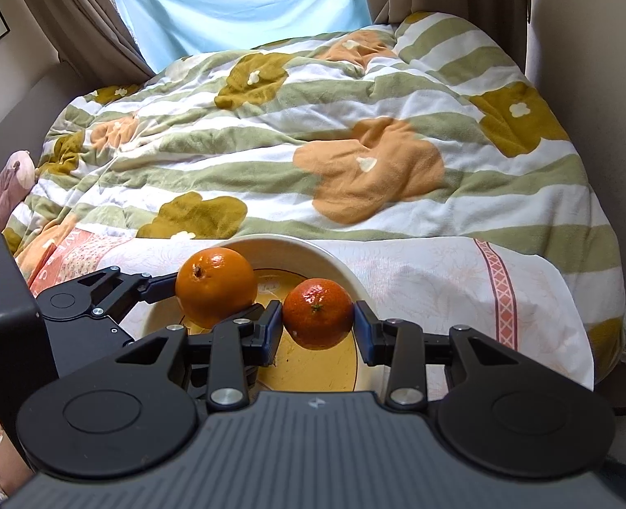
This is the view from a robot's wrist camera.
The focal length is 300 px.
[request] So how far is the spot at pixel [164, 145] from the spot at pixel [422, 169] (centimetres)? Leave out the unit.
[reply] 65
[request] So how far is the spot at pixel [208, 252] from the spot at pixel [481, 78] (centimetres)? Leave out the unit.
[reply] 75
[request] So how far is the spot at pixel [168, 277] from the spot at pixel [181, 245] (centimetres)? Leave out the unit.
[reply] 14
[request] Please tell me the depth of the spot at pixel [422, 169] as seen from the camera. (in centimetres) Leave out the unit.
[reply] 49
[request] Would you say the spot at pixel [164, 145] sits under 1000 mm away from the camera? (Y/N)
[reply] Y
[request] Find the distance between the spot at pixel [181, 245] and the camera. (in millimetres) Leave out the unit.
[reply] 335
